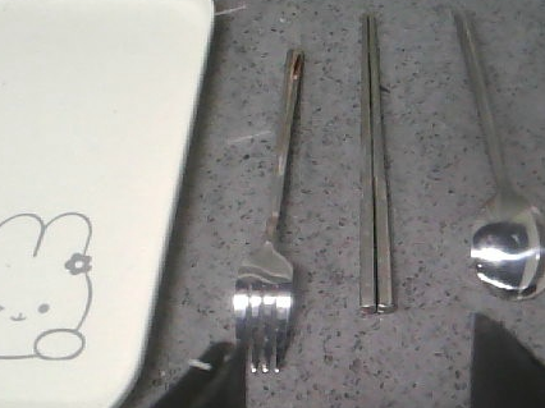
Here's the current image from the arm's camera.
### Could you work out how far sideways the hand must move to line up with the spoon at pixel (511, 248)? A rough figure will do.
Close to 7cm right.

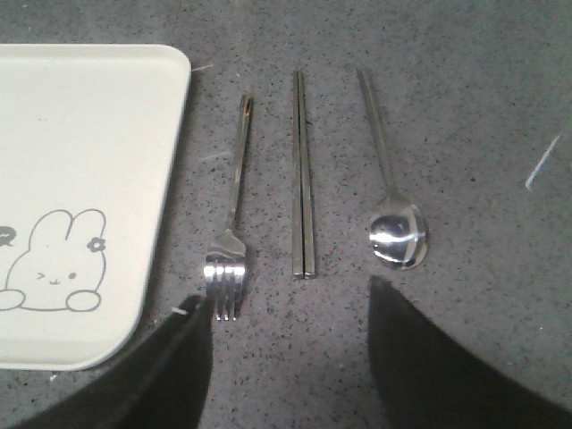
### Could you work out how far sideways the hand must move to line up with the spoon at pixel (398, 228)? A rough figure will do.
Close to 7cm right.

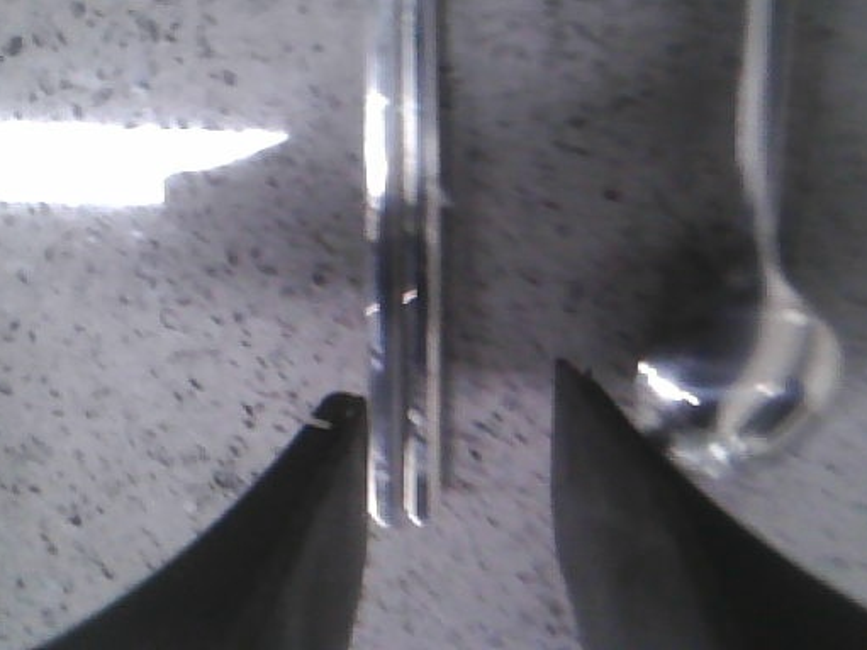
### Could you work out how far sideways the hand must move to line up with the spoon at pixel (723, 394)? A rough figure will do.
Close to 5cm right.

